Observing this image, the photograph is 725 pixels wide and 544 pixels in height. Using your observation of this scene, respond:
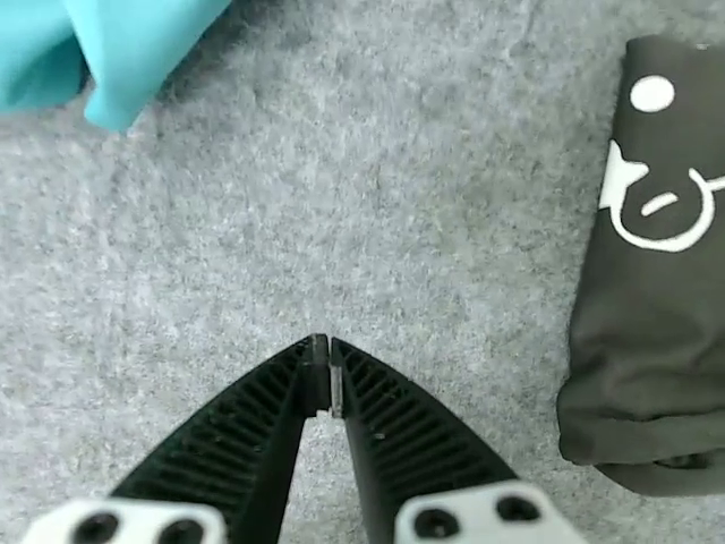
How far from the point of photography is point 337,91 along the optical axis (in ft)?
0.58

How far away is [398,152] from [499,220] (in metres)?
0.04

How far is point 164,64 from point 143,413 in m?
0.14

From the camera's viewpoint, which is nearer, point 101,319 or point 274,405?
point 274,405

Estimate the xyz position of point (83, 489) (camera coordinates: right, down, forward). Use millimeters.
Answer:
(-113, 95, 220)

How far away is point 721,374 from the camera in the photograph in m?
0.16

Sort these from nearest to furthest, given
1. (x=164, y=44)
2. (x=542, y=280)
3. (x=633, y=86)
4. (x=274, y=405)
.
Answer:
(x=274, y=405), (x=164, y=44), (x=633, y=86), (x=542, y=280)

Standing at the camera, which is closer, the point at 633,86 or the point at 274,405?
the point at 274,405

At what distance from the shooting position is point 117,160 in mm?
183

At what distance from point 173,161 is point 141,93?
0.04m

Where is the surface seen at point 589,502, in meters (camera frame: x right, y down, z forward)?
(0.103, 0.101, 0.222)

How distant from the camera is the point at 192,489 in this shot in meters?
0.08

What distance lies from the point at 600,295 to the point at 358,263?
0.09m

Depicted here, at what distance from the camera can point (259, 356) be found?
204mm

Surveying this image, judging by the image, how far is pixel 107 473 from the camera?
8.57 inches

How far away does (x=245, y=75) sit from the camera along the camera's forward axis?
0.17 metres

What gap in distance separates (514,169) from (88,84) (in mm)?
150

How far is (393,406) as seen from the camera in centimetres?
10.0

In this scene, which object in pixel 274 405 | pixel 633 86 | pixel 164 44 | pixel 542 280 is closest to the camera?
pixel 274 405

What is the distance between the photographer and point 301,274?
7.65 inches

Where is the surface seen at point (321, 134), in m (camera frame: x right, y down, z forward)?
(-0.010, -0.046, 0.180)

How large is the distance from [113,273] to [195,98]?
72mm
